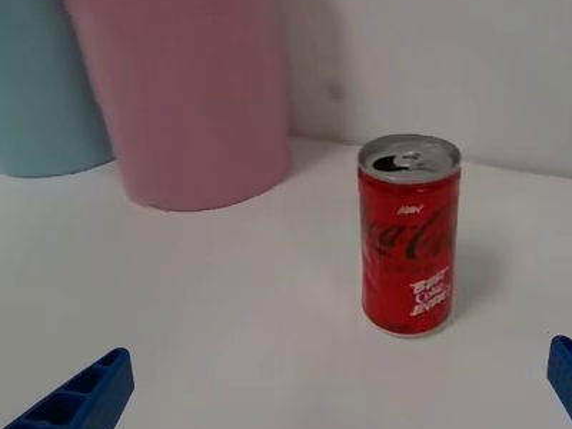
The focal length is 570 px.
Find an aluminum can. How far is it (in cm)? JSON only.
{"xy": [409, 235], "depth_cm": 27.8}
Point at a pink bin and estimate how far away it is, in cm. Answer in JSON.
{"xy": [180, 45], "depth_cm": 37.9}
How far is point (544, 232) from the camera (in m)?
0.39
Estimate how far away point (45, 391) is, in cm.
29.3
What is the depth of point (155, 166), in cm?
42.7
